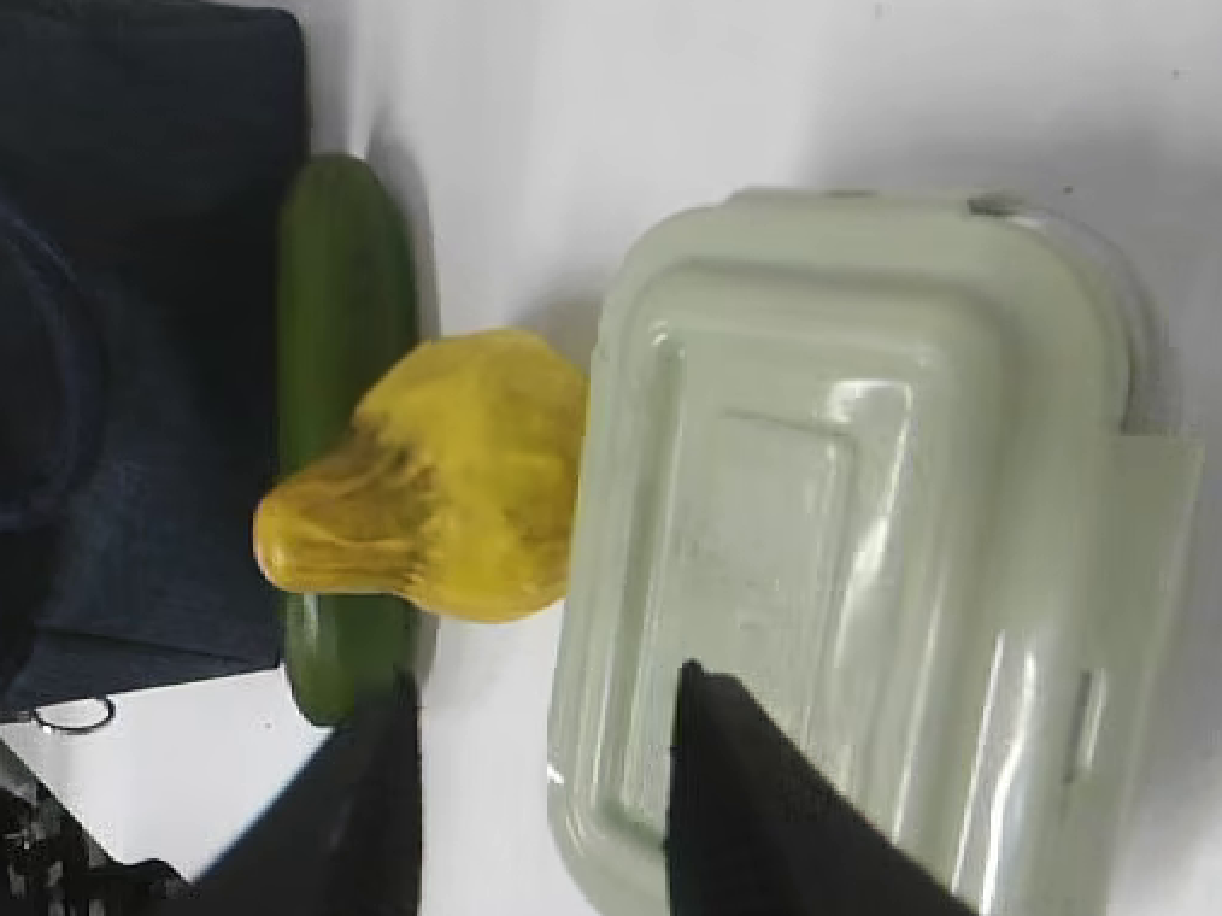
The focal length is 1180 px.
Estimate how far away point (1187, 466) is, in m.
0.170
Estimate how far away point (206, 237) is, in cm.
37.1
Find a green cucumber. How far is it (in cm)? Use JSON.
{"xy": [343, 288], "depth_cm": 34.4}
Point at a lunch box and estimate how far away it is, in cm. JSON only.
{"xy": [861, 531], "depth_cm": 18.5}
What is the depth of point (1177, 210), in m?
0.206
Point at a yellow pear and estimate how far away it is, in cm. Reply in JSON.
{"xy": [435, 480], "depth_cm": 27.0}
